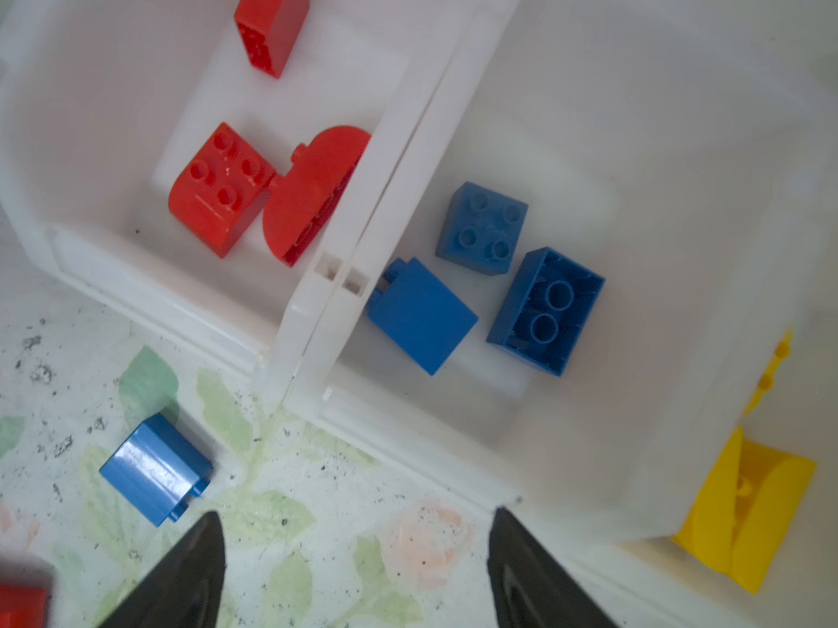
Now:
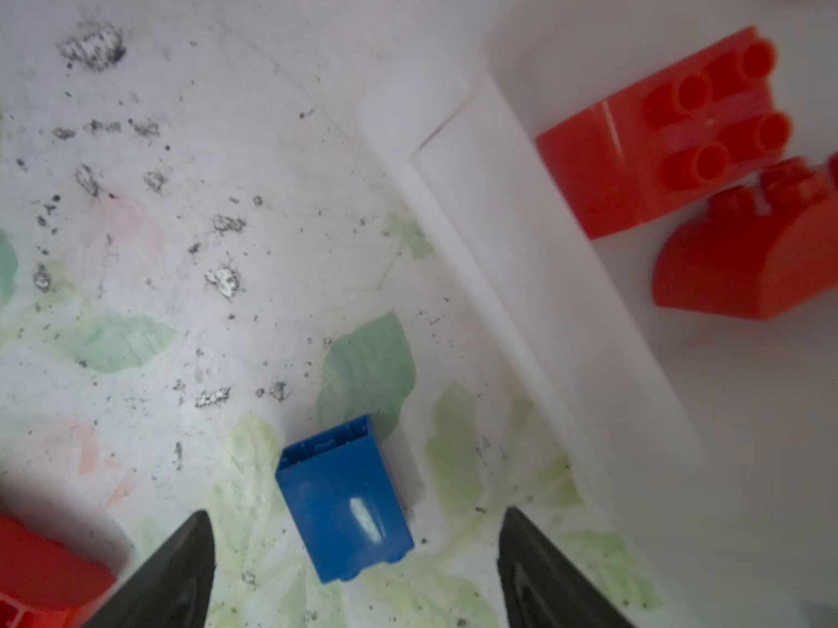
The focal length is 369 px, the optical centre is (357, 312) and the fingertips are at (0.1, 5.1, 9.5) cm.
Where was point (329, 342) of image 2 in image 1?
[117, 381]
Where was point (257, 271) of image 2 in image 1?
[58, 360]
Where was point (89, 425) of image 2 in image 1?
out of view
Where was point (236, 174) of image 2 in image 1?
[25, 313]
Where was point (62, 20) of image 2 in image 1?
out of view
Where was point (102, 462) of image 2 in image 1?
[14, 518]
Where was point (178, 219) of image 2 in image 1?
[3, 352]
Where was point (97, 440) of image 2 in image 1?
[6, 506]
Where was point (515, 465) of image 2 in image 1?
[264, 401]
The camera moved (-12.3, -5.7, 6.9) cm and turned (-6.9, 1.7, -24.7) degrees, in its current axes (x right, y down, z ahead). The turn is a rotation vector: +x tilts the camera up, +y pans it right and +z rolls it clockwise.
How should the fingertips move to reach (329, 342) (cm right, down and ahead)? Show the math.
In image 1: (117, 381)
Lens distortion: small
Without the rotation = (117, 381) rotated by (6.9, -1.7, 24.7) degrees = (103, 227)
Shift in x = 103 - 329 = -226 px
Pixels from centre = 103 - 357 = -254 px
Depth = (focal length * move right - pixels from centre * move ahead) / shift = (369 * (-12.3) - (-254) * 6.9) / (-226) = (-4538.7 - (-1752.6)) / (-226) = -2786.1 / (-226) = 12.3 cm
Right of the camera = (x - centre x) * depth / focal length = (329 - 357) * 12.3 / 369 = -0.9 cm
Down from the camera = (y - centre y) * depth / focal length = (342 - 312) * 12.3 / 369 = 1.0 cm
Offset = (right, down, depth) - fingertips = (-0.9, 1.0, 12.3) - (0.1, 5.1, 9.5) = (-1.0, -4.1, 2.8) cm
Between the fingers? no
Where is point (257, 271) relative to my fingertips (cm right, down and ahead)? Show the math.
In image 1: (58, 360)
Lens distortion: small
Without the rotation = (58, 360) rotated by (6.9, -1.7, 24.7) degrees = (53, 181)
Shift in x = 53 - 257 = -204 px
Pixels from centre = 53 - 357 = -304 px
Depth = (focal length * move right - pixels from centre * move ahead) / shift = (369 * (-12.3) - (-304) * 6.9) / (-204) = (-4538.7 - (-2097.6)) / (-204) = -2441.1 / (-204) = 12.0 cm
Right of the camera = (x - centre x) * depth / focal length = (257 - 357) * 12.0 / 369 = -3.3 cm
Down from the camera = (y - centre y) * depth / focal length = (271 - 312) * 12.0 / 369 = -1.3 cm
Offset = (right, down, depth) - fingertips = (-3.3, -1.3, 12.0) - (0.1, 5.1, 9.5) = (-3.4, -6.4, 2.5) cm
Between the fingers? no
